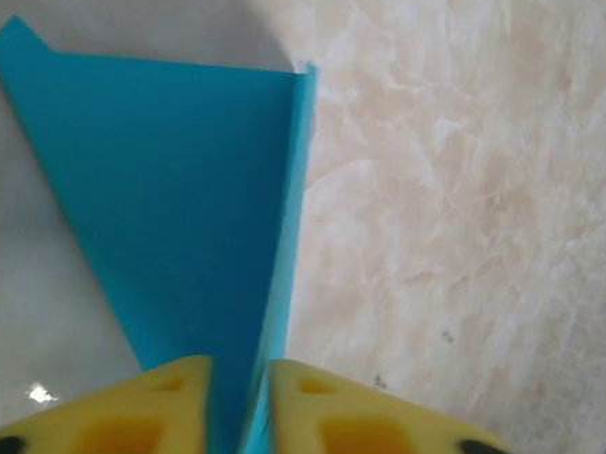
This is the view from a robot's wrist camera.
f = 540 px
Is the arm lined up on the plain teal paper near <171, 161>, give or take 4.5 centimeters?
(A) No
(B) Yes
B
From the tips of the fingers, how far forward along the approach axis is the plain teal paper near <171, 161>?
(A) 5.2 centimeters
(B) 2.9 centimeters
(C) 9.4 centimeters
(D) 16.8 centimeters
A
